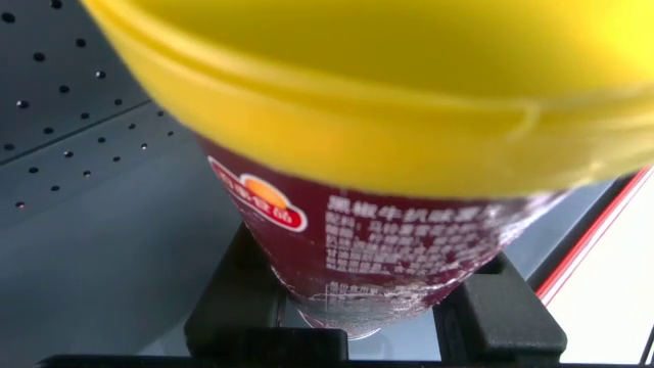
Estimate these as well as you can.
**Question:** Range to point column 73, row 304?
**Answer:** Approx. 238 millimetres

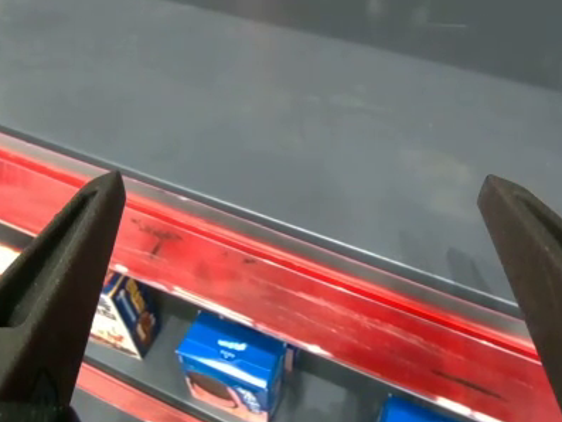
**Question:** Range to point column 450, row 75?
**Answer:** Approx. 248 millimetres

